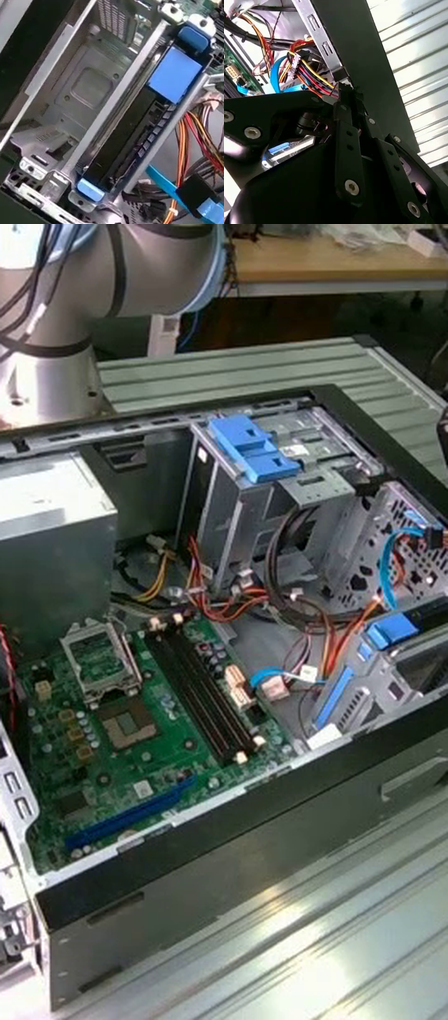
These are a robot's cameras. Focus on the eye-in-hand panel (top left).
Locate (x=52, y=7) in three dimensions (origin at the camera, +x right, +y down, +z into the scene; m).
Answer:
(-0.031, -0.054, 0.165)

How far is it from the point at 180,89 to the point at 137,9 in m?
0.063

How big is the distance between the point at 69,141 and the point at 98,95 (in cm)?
6.4

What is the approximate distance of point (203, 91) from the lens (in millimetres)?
330

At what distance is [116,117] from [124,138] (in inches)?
0.56

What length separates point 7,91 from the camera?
0.544 feet

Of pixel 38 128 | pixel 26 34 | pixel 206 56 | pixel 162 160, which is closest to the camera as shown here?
pixel 26 34

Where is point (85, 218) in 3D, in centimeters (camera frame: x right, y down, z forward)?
(-1.6, 6.4, 18.1)

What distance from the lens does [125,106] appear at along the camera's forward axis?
0.190 metres

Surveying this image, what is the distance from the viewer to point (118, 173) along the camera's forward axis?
0.188m

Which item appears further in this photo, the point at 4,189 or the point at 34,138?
the point at 34,138

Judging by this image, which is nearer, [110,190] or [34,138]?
[110,190]

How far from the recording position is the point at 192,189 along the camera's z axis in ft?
0.454

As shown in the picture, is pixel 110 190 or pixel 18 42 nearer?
pixel 18 42

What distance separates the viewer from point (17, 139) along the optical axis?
195mm

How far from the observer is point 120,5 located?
21.7 centimetres

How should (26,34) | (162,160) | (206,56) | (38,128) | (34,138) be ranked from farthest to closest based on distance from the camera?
(162,160), (38,128), (34,138), (206,56), (26,34)

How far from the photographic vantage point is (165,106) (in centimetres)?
18.6

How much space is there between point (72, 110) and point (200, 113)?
0.132 m

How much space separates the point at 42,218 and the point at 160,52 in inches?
4.66

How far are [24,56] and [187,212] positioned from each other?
24.2 cm

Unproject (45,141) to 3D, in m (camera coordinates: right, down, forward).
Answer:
(-0.051, 0.023, 0.238)

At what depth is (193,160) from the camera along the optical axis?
30.2 cm
